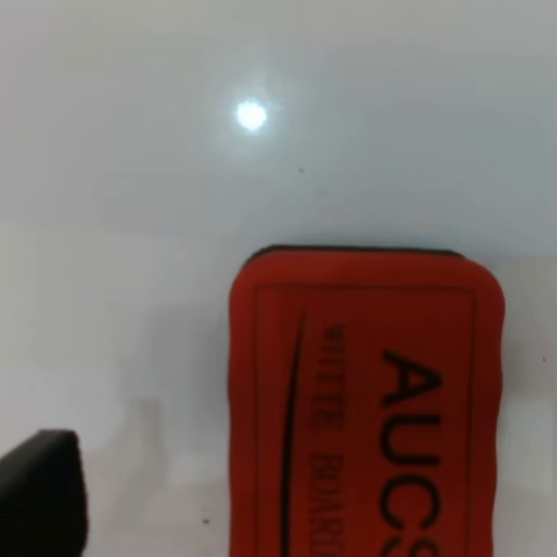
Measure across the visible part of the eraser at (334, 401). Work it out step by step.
Real size ≈ 6.0 cm
Endpoints: (229, 401), (499, 401)
Apparent size = 499 - 229 = 270 px
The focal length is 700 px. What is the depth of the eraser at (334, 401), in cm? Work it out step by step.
Distance from the camera = focal length * real size / apparent size = 700 * 6.0 / 270 = 15.6 cm
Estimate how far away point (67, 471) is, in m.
0.111
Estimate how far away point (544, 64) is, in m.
0.168
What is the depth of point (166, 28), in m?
0.162
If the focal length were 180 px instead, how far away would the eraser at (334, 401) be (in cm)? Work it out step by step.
Distance from the camera = focal length * real size / apparent size = 180 * 6.0 / 270 = 4.0 cm
